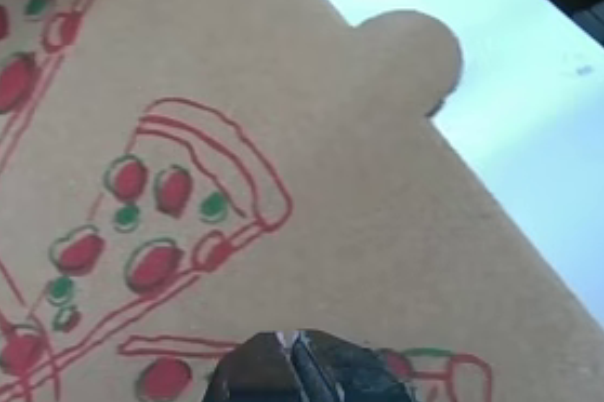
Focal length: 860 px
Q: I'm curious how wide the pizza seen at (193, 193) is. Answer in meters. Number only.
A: 0.037
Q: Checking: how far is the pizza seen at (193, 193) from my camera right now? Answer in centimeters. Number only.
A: 12.6
